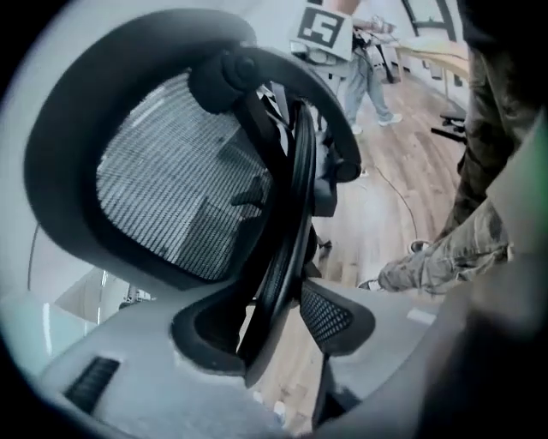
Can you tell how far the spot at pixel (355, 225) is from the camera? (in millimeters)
About 861 mm.
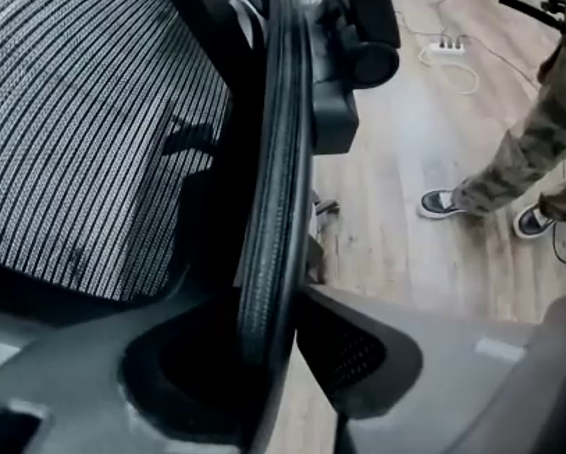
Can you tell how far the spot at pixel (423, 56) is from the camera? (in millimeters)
About 755 mm.
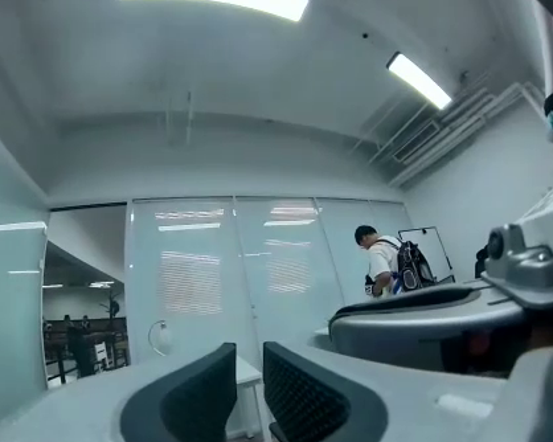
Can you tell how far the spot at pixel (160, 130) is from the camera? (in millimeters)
About 2207 mm.
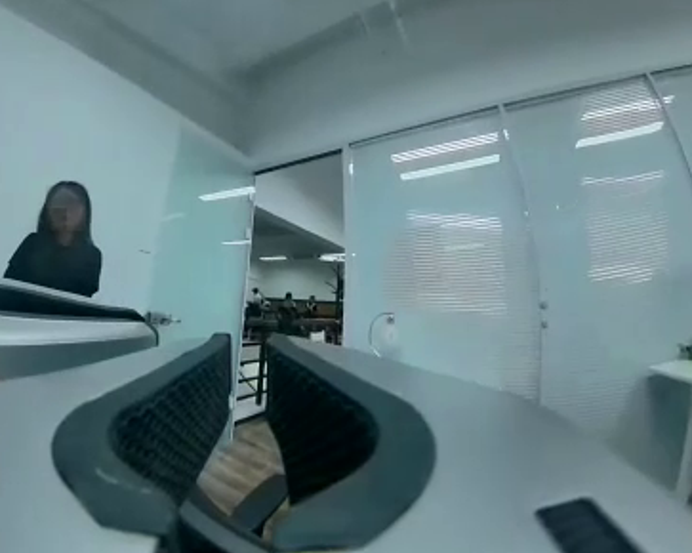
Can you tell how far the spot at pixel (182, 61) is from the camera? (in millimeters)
About 1722 mm.
